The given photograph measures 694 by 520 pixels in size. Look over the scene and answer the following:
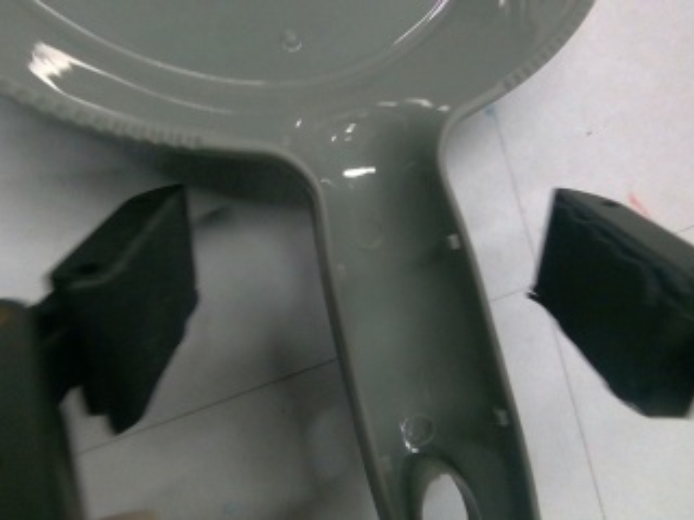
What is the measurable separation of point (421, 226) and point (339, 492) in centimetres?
6.7

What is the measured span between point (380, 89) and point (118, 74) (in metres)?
0.056

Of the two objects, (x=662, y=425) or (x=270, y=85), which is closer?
(x=270, y=85)

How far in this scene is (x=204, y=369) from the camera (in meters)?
0.105

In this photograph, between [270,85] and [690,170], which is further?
[690,170]

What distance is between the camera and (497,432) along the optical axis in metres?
0.091

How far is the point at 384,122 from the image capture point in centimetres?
10.5

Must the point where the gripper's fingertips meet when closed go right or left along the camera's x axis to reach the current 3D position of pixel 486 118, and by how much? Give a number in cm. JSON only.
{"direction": "right", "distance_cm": 3.6}

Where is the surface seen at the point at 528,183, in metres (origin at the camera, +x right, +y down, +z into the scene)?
(0.050, -0.021, 0.131)

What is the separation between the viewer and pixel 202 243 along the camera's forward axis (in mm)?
107

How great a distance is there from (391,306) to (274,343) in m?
0.032

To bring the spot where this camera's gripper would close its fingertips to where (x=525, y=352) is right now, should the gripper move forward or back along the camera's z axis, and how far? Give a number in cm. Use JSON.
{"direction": "forward", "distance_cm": 2.1}

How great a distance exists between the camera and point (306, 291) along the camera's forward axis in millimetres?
112

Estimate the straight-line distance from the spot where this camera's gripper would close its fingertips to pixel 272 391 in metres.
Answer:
0.041

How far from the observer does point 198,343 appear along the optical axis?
0.105m

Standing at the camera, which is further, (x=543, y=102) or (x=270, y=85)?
(x=543, y=102)

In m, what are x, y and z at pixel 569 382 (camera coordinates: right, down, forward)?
(0.062, 0.034, 0.133)

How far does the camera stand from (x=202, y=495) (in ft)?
0.343

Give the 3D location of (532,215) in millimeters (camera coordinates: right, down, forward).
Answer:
(51, -12, 131)

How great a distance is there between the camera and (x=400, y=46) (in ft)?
0.370

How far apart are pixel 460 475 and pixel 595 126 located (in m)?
0.105

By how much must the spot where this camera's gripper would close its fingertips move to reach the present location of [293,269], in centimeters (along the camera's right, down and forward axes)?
(-1.5, 0.7, 0.4)

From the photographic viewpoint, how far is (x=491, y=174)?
129 mm
